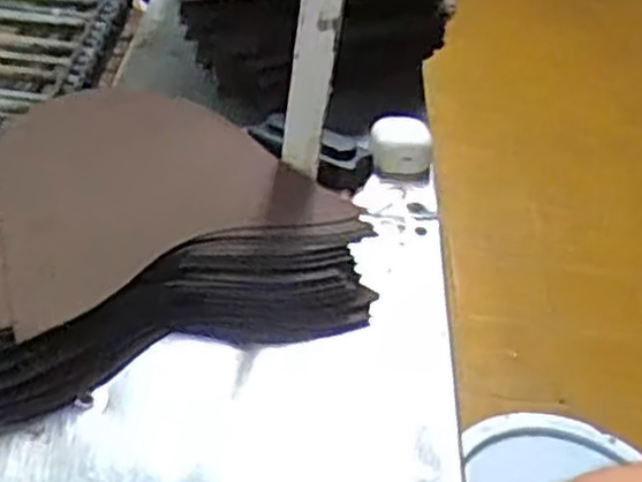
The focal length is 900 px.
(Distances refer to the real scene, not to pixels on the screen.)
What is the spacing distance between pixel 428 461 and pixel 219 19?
1.449 ft

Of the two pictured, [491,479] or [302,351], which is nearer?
[302,351]

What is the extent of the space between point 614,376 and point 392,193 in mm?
1373

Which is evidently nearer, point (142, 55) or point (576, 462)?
point (142, 55)

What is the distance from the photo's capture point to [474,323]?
1770 millimetres

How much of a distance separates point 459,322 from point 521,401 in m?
0.19

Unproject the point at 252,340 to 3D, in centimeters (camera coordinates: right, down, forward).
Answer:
(-4.6, 6.7, 60.3)

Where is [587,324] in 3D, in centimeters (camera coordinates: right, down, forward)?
(55.7, 17.5, 189.6)

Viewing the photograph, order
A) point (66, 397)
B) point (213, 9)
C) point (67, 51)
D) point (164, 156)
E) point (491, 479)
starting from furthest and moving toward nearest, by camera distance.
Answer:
point (491, 479) → point (67, 51) → point (213, 9) → point (164, 156) → point (66, 397)

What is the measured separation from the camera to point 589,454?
1058mm

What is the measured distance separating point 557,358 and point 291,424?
1.37 metres

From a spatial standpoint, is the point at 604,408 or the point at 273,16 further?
the point at 604,408

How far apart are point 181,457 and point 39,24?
1.836 ft

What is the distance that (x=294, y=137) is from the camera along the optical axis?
2.279 feet

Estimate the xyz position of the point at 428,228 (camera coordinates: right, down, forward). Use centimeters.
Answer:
(8.6, -1.0, 71.9)

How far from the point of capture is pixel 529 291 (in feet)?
6.06

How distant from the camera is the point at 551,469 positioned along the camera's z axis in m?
1.04

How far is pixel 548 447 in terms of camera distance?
1.05 meters

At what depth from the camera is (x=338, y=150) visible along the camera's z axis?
0.74 meters

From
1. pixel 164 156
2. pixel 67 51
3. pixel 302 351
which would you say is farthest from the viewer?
pixel 67 51

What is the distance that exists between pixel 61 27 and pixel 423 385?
57.1cm

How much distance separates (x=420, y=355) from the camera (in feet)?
2.04

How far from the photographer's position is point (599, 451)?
1.07 metres
